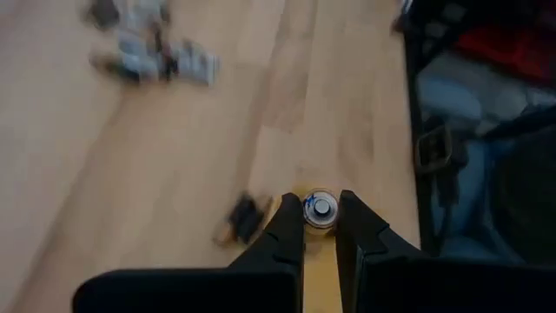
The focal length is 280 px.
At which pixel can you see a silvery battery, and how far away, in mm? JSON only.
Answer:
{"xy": [321, 211], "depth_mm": 92}

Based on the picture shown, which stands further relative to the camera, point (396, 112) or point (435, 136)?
point (396, 112)

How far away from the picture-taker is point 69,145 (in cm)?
23.5

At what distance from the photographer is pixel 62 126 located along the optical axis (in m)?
0.239

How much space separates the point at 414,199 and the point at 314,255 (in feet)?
0.488

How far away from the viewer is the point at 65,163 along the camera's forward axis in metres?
0.228

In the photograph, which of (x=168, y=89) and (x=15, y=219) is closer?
(x=15, y=219)

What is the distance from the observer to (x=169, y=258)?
224 mm

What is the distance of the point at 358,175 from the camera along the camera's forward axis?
315 millimetres

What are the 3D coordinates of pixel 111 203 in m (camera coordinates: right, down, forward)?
(-0.137, 0.036, 0.227)

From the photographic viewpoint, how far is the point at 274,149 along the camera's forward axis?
0.967 ft

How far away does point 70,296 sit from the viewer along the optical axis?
196 millimetres

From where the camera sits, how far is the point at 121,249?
0.216 meters

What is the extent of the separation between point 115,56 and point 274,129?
17.7cm

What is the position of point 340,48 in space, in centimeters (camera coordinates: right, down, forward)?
(8.6, -15.5, 39.3)

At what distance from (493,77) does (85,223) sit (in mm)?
1945

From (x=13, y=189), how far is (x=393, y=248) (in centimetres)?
27.0
